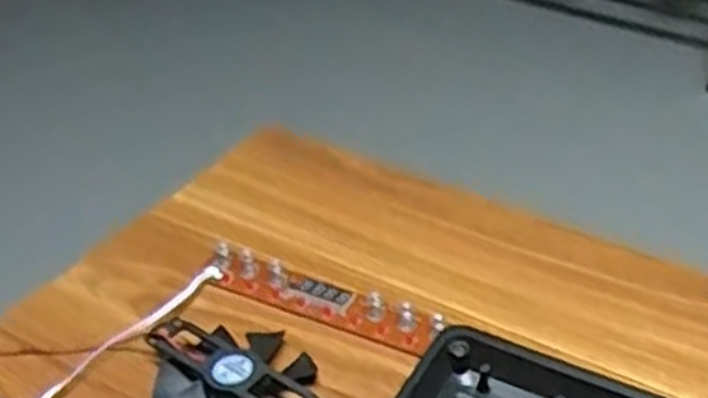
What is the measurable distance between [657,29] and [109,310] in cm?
212.8

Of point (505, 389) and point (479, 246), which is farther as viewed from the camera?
point (479, 246)

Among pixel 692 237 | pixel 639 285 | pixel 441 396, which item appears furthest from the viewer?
pixel 692 237

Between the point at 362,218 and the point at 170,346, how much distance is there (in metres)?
0.218

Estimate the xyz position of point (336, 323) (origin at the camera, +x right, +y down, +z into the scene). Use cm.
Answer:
(-1.2, 8.9, 67.0)

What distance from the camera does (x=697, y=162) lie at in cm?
240.8

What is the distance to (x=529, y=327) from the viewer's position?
0.668 metres

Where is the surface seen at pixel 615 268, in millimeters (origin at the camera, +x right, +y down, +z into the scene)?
(202, 54, 705)

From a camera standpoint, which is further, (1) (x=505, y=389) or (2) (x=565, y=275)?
(2) (x=565, y=275)

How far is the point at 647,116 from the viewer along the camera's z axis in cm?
257.4

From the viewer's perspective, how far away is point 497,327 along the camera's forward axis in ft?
2.202

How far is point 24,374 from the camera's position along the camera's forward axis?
0.653 m

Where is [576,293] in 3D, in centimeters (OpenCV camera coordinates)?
(16.7, 7.1, 69.1)

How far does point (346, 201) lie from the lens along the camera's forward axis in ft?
2.632

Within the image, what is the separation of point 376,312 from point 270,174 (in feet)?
0.673

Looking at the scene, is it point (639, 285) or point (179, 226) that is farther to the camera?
point (179, 226)

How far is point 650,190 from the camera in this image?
2498mm

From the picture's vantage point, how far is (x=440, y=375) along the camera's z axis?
1.890 feet

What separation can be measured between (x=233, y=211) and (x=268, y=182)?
4.8 centimetres

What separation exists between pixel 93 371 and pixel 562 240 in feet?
1.187

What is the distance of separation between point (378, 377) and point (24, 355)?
241 millimetres

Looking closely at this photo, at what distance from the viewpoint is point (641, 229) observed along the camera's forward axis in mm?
2482

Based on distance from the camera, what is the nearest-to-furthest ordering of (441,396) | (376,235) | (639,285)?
(441,396), (639,285), (376,235)
